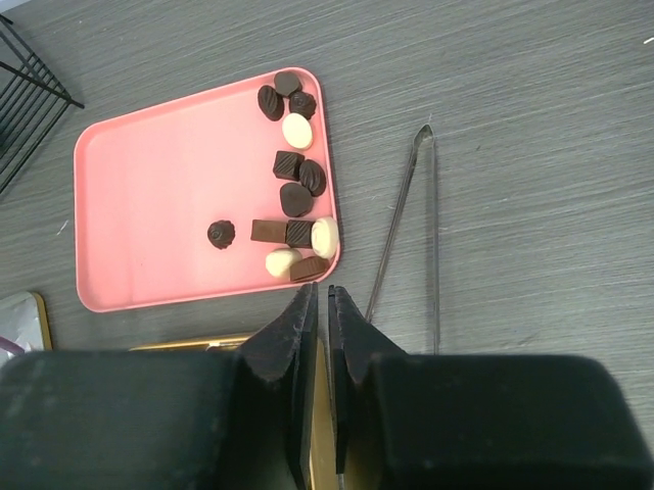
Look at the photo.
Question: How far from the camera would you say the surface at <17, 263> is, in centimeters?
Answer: 48.9

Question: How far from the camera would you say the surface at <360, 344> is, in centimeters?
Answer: 8.6

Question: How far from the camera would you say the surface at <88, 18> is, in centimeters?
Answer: 50.6

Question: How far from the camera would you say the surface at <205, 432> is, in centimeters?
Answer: 3.5

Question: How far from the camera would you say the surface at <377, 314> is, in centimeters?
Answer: 36.3

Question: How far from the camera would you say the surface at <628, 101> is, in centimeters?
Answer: 32.7

